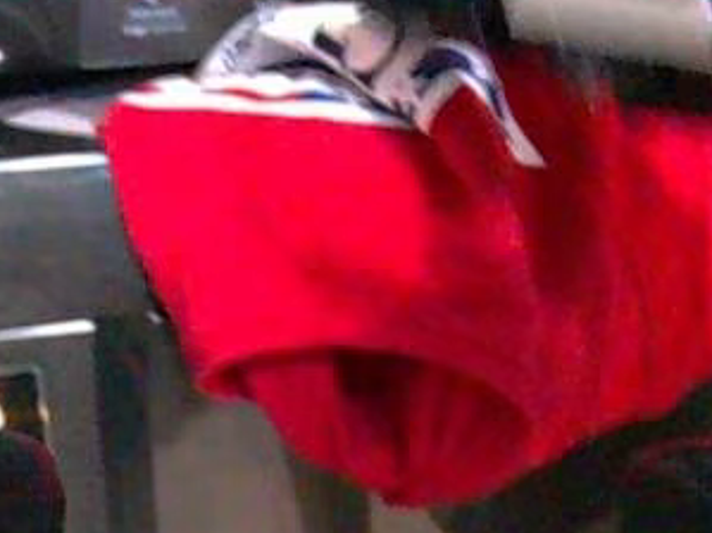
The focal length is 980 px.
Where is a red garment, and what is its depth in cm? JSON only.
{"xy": [448, 301], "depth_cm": 29.2}
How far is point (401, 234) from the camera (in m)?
0.296
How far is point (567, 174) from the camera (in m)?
0.312
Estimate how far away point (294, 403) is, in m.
0.317
